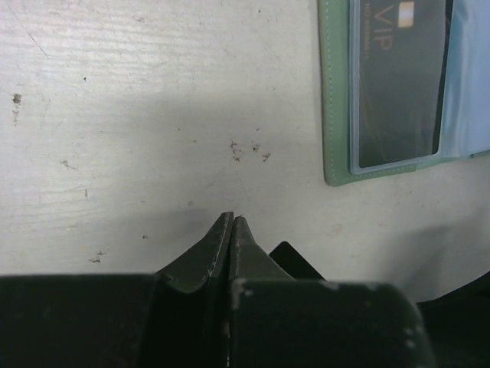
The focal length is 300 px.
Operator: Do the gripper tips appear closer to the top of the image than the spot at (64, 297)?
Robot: yes
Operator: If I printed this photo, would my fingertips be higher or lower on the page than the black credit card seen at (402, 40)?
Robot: lower
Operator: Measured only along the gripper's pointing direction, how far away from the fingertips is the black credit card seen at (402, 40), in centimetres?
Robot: approx. 7.1 cm
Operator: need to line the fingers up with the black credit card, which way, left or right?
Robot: right
